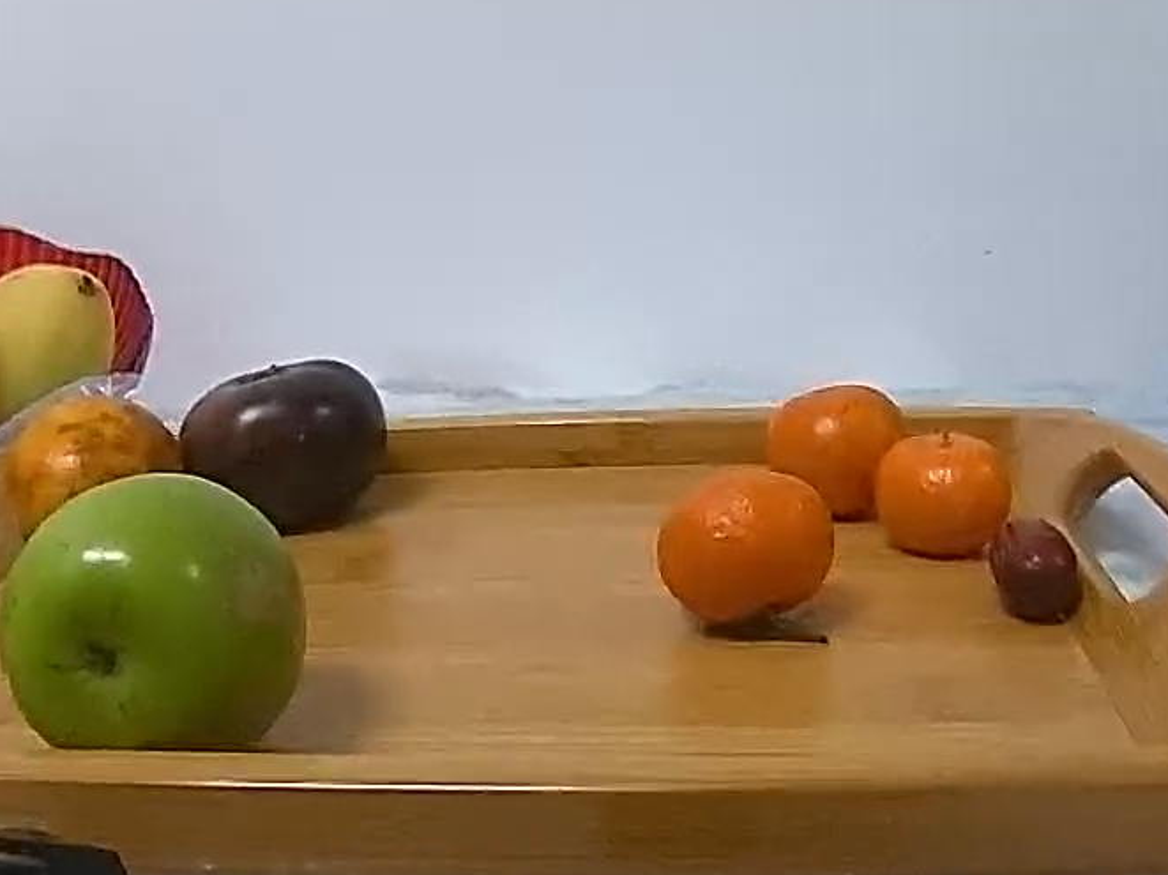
If a background remover erased everything farther away than the nearer of the smaller tangerine at 942,486 and the green apple, would the smaller tangerine at 942,486 survive? No
Suppose the smaller tangerine at 942,486 and the green apple were shifted, keeping their distances from the camera, so it looked straight through both. Which would be at the back, the green apple or the smaller tangerine at 942,486? The smaller tangerine
Would the centre of the photo get closer to the smaller tangerine at 942,486 if the smaller tangerine at 942,486 were nudged slightly leftward? Yes
Which way, left or right in the camera view, would the smaller tangerine at 942,486 need to slide to close the horizontal gap with the green apple? Left
Sorting the image centre and the green apple by x ascending, which comes first, the centre or the object? The object
